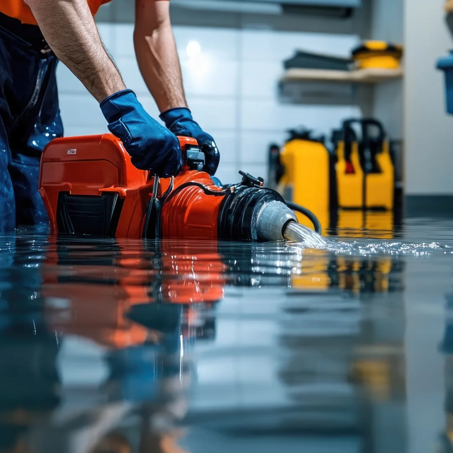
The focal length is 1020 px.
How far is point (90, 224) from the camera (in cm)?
210.0
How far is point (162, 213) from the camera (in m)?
1.994
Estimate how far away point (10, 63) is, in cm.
238.5
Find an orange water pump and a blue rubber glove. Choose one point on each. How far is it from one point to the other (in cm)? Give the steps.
Orange water pump: at (151, 201), depth ≈ 199.6 cm
Blue rubber glove: at (142, 135), depth ≈ 191.8 cm
Offset in the image plane ≈ 12.4 cm
Depth offset = 199.6 - 191.8 = 7.8 cm
Straight-line distance = √(offset in the image plane² + depth offset²) = √(12.4² + 7.8²) = 14.6 cm
